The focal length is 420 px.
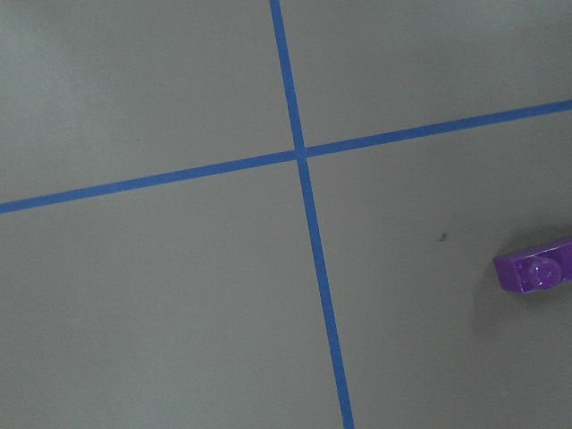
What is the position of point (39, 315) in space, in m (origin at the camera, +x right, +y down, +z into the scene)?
(-0.246, 0.099, 0.414)

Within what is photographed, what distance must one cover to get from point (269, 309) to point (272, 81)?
0.737 ft

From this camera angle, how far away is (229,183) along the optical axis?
0.411m

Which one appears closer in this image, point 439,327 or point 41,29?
point 439,327

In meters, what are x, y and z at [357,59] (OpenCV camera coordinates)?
(0.071, -0.156, 0.411)

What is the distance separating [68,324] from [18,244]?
3.79 inches

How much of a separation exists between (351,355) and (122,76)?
358 millimetres

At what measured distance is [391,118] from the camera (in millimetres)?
406

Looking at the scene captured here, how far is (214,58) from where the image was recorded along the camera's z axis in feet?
1.370

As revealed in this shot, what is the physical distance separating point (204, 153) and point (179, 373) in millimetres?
217

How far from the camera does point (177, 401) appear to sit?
403 millimetres

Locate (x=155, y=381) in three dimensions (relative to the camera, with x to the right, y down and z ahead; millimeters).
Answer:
(-128, 160, 405)

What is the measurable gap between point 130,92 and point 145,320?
9.00 inches

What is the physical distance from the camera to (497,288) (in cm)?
39.5

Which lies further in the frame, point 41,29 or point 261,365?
point 41,29

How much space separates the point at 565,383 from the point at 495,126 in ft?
0.826

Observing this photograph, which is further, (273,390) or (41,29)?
(41,29)

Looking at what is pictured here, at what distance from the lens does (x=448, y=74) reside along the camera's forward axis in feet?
1.331

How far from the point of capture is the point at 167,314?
0.408 metres

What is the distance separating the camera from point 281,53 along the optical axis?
414 mm

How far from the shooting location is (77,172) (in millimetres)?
419
